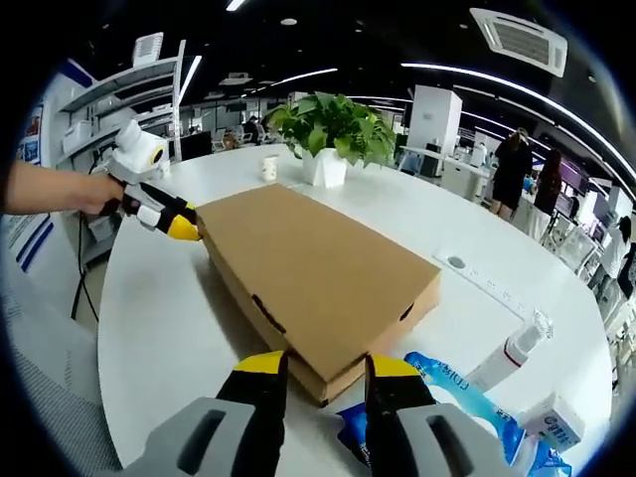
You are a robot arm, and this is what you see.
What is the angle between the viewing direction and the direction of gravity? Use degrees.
58
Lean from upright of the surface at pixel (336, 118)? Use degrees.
1
